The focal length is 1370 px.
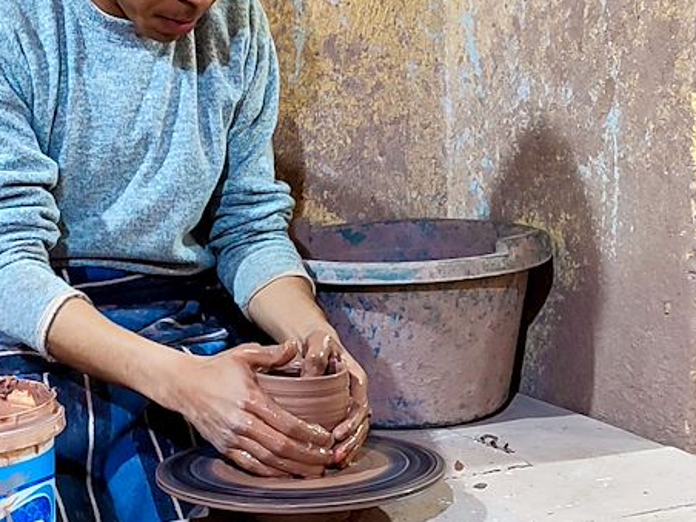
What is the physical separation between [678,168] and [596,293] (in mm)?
333

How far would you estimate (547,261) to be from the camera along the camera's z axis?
8.67ft

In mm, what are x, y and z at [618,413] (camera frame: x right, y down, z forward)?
(504, 284, 2587)

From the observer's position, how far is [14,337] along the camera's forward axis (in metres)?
2.16

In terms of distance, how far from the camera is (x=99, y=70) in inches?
88.5

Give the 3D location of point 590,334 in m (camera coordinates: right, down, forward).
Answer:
(0.46, 0.14, 2.64)

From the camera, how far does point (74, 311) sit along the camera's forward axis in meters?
2.04

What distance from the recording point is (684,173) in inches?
93.1

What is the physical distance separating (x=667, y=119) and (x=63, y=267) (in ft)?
3.49

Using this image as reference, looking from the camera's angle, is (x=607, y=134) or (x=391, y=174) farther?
(x=391, y=174)

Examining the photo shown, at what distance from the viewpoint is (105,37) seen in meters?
2.25

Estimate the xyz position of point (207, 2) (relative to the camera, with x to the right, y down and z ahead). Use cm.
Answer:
(-22, -40, 212)

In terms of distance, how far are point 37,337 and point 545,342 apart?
1.13 m

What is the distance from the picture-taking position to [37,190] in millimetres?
2139

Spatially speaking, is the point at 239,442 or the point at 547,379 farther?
the point at 547,379

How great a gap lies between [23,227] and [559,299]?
3.62 ft

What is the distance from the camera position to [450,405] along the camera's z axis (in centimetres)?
258

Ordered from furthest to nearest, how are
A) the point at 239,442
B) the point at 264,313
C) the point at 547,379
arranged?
the point at 547,379
the point at 264,313
the point at 239,442

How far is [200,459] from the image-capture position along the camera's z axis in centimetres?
205

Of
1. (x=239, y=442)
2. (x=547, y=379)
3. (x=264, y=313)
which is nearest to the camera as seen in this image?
(x=239, y=442)

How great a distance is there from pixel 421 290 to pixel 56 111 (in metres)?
0.73

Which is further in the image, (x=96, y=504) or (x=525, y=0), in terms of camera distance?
(x=525, y=0)

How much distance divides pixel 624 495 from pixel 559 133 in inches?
31.2
